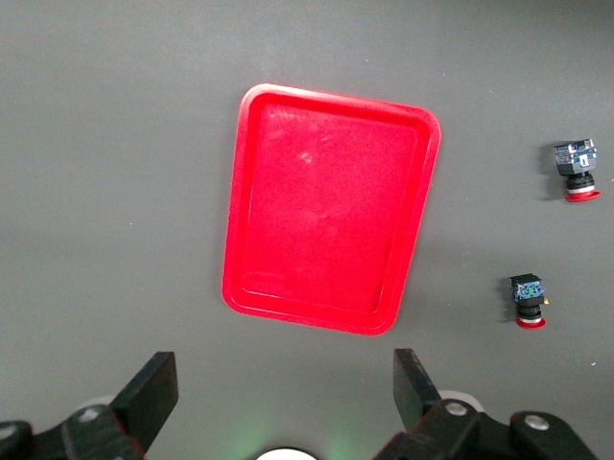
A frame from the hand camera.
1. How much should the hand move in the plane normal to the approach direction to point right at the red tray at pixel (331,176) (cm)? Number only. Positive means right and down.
+4.0, -11.1
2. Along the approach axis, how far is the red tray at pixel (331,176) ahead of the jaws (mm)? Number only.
375
